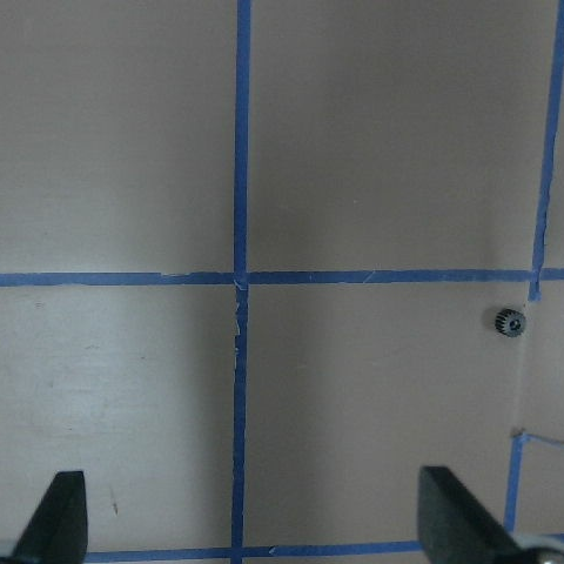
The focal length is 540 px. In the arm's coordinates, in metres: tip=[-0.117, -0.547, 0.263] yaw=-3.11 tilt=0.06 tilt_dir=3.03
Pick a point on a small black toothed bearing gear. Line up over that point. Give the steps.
Small black toothed bearing gear: at (510, 322)
Spot straight below the gripper: (204, 314)
Gap right in the image ≈ 0.252 m
Gap up in the image ≈ -0.014 m
Image right, in the arm's axes = (cos(yaw), sin(yaw)) = (cos(-3.11), sin(-3.11)) = (-1.000, -0.032)
Image up, in the arm's axes = (-sin(yaw), cos(yaw)) = (0.032, -1.000)
Move = gap right · image right + gap up · image up = 0.252 · (-1.000, -0.032) + (-0.014) · (0.032, -1.000) = (-0.252, 0.006) m
Goal = tip + move = (-0.117, -0.547) + (-0.252, 0.006) = (-0.369, -0.541) m
Distance to move = √((-0.252)² + 0.006²) = 0.252 m
Lined up before the move (within 0.02 m)? 0.252 ≥ 0.02, so no
